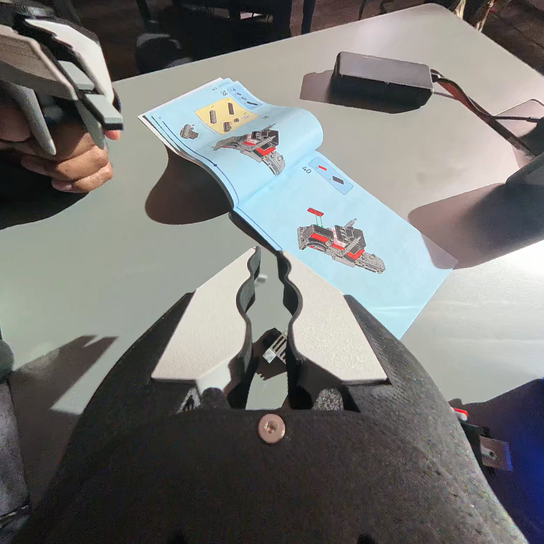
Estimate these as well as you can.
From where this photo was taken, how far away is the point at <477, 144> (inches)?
The point at <477, 144> sits about 11.6 inches away.
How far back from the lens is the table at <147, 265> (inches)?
8.2 inches, roughly.
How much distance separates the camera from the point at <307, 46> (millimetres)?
I'd say 350 millimetres.
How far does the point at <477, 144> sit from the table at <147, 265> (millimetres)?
It comes to 419 millimetres.
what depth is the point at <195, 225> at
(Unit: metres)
I'd say 0.227 metres.
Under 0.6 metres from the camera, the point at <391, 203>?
Yep.
